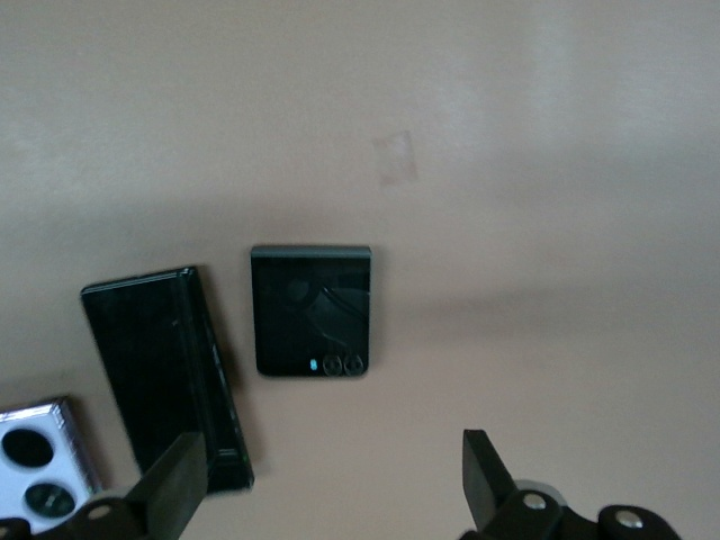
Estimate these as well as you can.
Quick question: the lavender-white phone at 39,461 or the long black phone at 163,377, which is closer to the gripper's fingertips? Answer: the long black phone
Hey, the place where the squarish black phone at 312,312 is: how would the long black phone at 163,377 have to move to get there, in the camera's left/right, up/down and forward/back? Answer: 95 millimeters to the right, 42 millimeters up, 6 millimeters back
